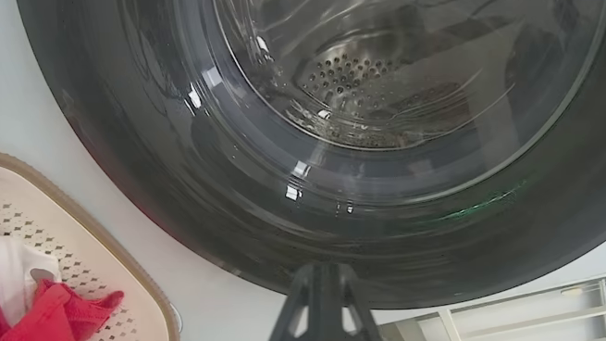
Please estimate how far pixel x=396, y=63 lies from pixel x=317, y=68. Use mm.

~67 millimetres

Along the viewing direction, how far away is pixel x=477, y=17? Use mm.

~345 millimetres

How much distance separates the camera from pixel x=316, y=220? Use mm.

~404 millimetres

